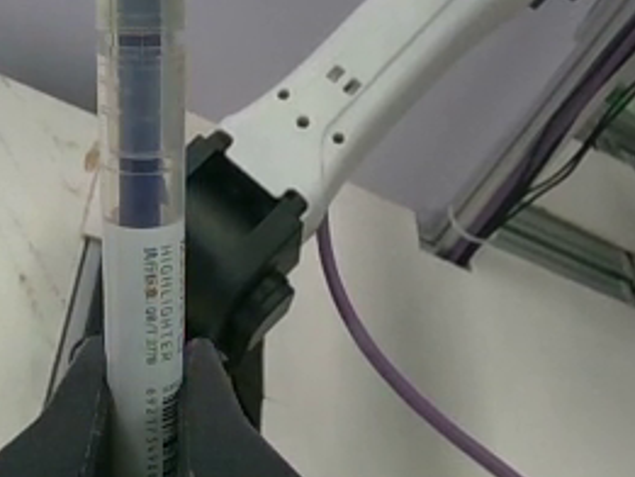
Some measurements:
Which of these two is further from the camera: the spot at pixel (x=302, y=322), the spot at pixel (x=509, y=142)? the spot at pixel (x=509, y=142)
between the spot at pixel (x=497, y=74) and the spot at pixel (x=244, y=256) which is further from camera the spot at pixel (x=497, y=74)
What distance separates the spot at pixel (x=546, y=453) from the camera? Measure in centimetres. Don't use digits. sixty-eight centimetres
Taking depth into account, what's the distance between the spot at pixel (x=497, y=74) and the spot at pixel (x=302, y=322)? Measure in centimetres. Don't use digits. twenty-five centimetres
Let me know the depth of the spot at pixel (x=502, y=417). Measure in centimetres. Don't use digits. sixty-eight centimetres
